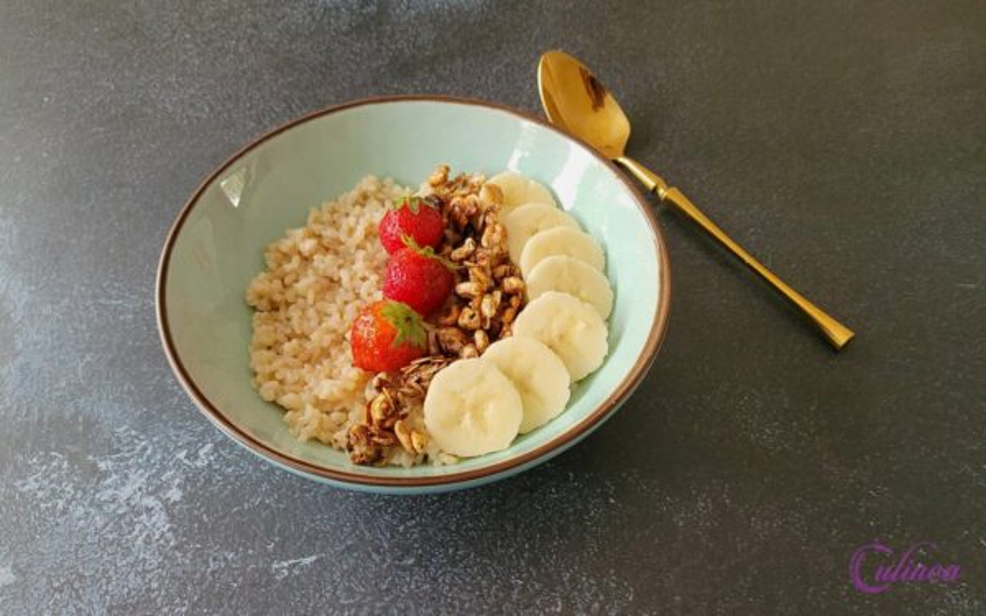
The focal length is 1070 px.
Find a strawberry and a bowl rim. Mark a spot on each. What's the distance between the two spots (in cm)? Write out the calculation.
Strawberry: pixel (387, 337), depth ≈ 36.5 cm
Bowl rim: pixel (436, 478), depth ≈ 32.2 cm
Offset across the image ≈ 4.6 cm
Depth offset = 36.5 - 32.2 = 4.3 cm
Total distance = sqrt(offset across the image^2 + depth offset^2) = sqrt(4.6^2 + 4.3^2) = 6.3 cm
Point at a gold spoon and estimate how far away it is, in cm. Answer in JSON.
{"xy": [610, 140], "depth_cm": 47.4}
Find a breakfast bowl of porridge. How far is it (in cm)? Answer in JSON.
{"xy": [414, 294], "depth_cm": 38.6}
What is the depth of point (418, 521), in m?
0.354
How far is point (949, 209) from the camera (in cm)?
44.3
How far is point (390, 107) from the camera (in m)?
0.442
